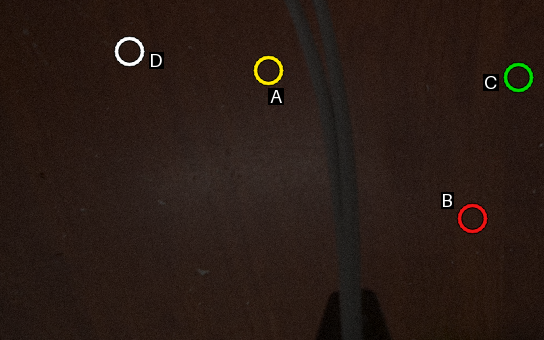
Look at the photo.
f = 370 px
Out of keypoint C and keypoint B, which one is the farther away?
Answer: keypoint B
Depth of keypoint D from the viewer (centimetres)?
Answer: 22.9
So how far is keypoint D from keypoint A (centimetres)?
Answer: 8.1
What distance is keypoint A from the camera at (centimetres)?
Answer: 21.0
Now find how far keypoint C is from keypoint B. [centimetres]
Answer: 8.7
